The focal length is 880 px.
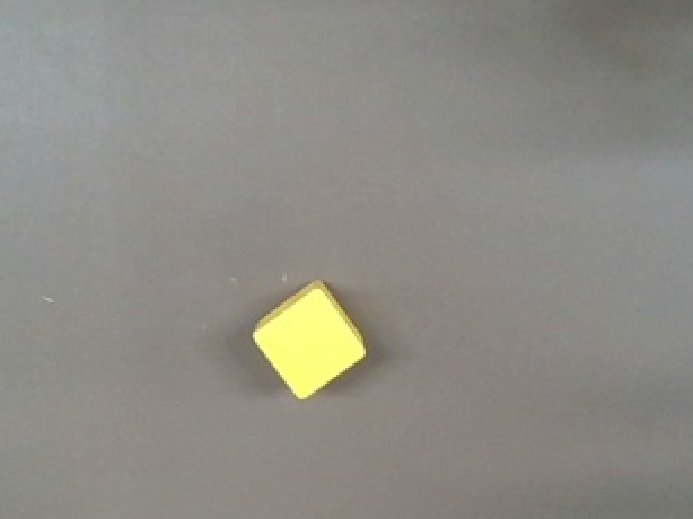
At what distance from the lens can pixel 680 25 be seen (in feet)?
1.800

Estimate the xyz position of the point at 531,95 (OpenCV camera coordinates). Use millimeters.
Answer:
(111, -98, 550)

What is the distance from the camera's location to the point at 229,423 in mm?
563

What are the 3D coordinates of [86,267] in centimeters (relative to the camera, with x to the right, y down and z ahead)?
(-16.6, 0.5, 55.2)

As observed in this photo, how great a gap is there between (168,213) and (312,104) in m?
0.112

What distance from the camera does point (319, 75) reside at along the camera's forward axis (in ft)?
1.788

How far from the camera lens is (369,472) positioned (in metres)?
0.569

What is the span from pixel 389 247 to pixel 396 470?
14.7 cm

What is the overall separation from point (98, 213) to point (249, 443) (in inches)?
6.98

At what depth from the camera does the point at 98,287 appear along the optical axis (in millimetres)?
553

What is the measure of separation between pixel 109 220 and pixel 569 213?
11.34 inches

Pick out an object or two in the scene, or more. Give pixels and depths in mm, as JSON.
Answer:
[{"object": "yellow block", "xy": [308, 339], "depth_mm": 521}]

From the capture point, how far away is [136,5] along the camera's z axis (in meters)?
0.538

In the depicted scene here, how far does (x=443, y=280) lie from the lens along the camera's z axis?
55.9 centimetres

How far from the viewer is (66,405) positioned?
55.9 cm
